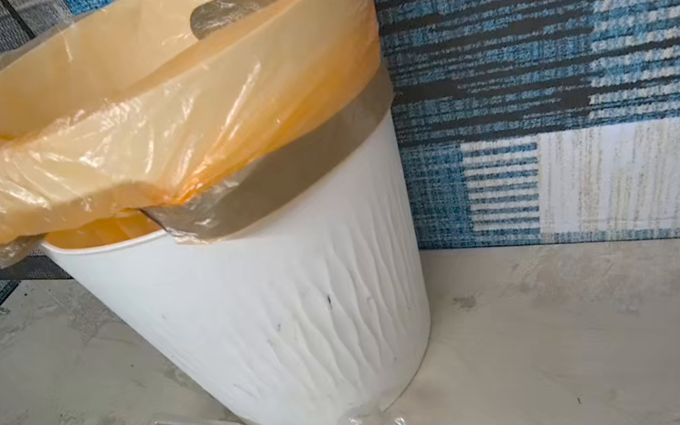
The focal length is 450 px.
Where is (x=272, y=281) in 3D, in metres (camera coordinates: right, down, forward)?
(-0.036, 0.037, 0.250)

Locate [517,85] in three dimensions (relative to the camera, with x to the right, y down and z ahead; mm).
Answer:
(150, -98, 390)

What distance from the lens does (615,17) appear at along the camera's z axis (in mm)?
340

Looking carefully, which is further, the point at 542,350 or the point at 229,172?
the point at 542,350

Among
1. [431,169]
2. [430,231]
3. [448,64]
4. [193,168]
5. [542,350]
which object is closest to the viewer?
[193,168]

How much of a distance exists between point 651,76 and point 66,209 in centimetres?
39.9

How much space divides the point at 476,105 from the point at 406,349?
21.1 cm

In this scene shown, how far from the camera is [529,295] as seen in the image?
405 mm

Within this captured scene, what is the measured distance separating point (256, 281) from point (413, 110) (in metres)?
0.25

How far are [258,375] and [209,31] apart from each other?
276 millimetres

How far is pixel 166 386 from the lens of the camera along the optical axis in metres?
0.48

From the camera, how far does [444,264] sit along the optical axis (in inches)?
18.50

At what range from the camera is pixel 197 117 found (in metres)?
0.19

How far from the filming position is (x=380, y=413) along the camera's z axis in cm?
33.8

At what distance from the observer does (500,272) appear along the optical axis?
436mm

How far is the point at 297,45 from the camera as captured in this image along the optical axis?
203 millimetres

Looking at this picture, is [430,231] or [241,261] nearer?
[241,261]

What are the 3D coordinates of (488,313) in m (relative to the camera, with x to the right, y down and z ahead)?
(0.138, 0.089, 0.407)

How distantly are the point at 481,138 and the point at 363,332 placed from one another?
0.22 meters

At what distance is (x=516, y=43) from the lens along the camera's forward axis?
0.37m

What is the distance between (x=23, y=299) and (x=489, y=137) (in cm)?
72.4

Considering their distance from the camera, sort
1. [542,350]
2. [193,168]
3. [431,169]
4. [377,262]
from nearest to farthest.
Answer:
[193,168] → [377,262] → [542,350] → [431,169]

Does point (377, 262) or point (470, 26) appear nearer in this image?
point (377, 262)
